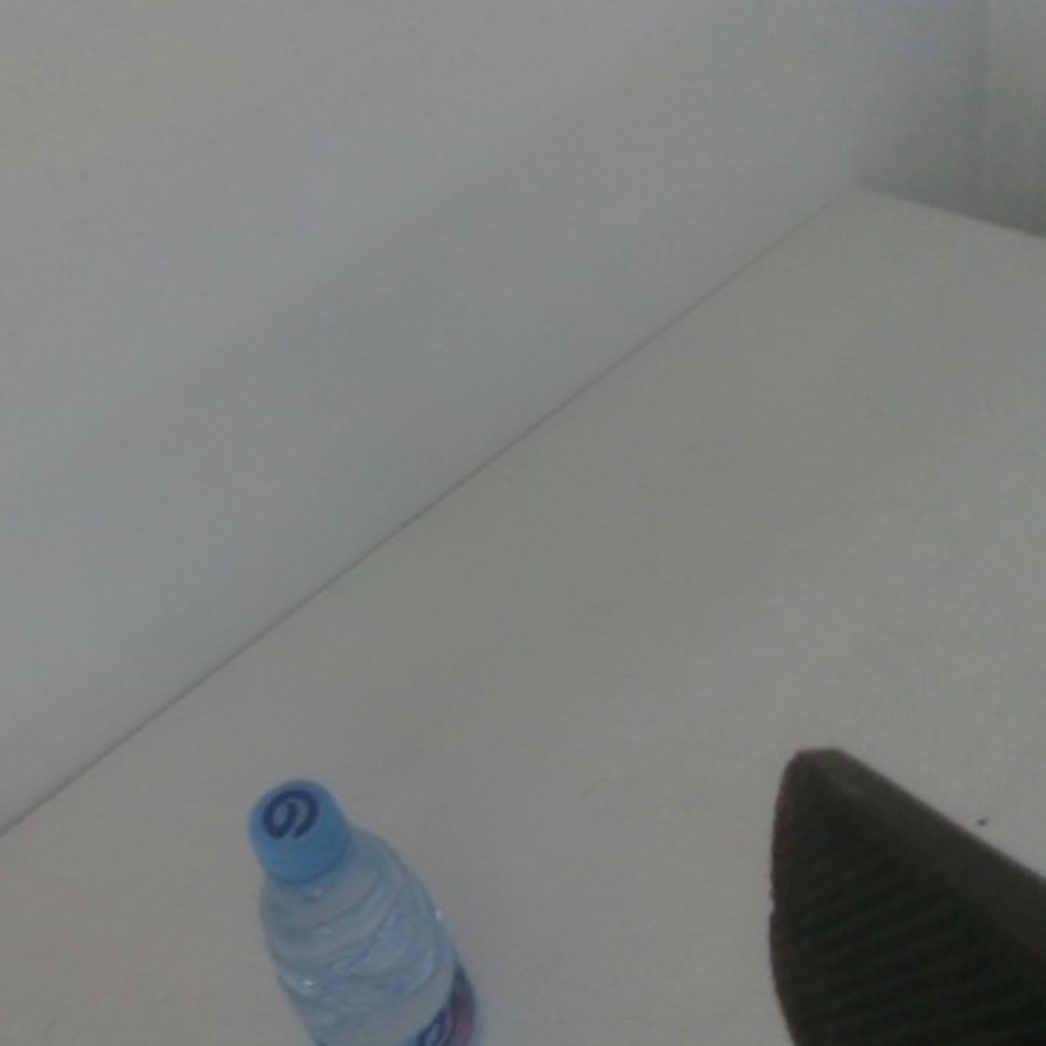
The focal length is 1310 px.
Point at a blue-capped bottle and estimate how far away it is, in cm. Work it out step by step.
Pixel: (373, 977)
Endpoints: (273, 956), (426, 893)
Size in pixels = √((426 - 273)² + (956 - 893)²) = 165 px
Real size ≈ 5.9 cm
Depth = focal length · real size / size in pixels = 1310 · 5.9 / 165 = 46.8 cm
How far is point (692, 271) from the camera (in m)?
0.829
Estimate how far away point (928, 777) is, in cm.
56.1
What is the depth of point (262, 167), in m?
0.609
